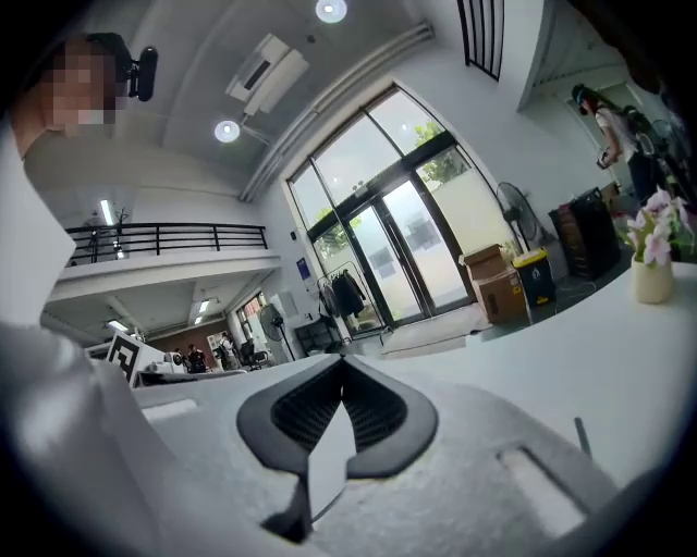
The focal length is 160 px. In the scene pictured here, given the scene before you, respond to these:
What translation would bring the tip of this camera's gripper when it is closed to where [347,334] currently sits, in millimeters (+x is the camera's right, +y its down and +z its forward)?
(52, 1209, 3248)

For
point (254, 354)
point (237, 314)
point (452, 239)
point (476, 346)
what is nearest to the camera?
point (476, 346)

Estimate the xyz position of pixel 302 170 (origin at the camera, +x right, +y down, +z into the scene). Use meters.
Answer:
(-1.080, -2.592, 3.638)

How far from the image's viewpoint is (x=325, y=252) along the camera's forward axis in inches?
141.00

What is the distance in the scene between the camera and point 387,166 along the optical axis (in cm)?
259.8

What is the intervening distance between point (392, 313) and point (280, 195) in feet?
12.308

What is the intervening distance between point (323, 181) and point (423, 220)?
7.398 feet

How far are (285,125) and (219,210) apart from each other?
2621 millimetres

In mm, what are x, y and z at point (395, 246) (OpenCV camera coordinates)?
(861, -486, 2757)

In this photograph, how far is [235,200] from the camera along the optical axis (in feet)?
12.517

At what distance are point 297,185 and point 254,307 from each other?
4221 millimetres

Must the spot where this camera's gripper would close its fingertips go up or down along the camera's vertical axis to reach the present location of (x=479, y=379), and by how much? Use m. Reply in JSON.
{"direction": "down", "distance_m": 0.147}

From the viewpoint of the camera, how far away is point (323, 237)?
355.2 cm

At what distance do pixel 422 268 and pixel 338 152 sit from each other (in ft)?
9.585

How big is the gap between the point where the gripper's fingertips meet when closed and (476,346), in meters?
0.419

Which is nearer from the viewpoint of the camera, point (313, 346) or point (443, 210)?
point (443, 210)

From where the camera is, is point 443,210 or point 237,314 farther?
point 237,314

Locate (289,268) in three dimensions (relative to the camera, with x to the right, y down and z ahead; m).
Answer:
(-1.349, -0.153, 3.818)

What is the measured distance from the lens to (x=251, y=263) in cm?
337.8

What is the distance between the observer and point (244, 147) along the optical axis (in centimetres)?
325.3

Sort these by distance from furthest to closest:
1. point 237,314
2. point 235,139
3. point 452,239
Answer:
point 237,314
point 235,139
point 452,239

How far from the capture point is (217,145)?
2815 millimetres

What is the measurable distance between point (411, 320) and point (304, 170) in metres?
4.113

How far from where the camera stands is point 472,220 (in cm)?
205.5

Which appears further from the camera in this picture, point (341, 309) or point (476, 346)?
point (341, 309)

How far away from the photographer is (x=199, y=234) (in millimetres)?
2804

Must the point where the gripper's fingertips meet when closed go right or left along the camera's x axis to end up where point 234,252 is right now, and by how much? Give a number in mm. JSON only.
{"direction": "left", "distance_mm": 2330}
